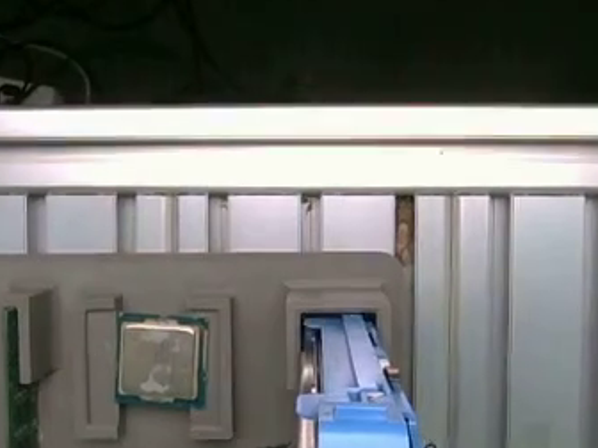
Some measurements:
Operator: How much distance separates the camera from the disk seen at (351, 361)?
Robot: The distance from the camera to the disk seen at (351, 361) is 0.190 metres.
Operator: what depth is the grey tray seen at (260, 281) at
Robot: The camera sees the grey tray seen at (260, 281) at a depth of 0.295 metres.
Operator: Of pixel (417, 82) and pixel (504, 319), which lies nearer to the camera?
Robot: Of pixel (417, 82) and pixel (504, 319), the lower depth value goes to pixel (504, 319).
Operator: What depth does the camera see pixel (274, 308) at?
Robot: In this image, the depth of pixel (274, 308) is roughly 0.295 metres.
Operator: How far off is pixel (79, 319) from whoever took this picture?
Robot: The camera sees pixel (79, 319) at a depth of 0.289 metres.
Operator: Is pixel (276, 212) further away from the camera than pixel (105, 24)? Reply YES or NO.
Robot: NO
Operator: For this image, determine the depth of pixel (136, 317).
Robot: The camera is separated from pixel (136, 317) by 0.287 metres.
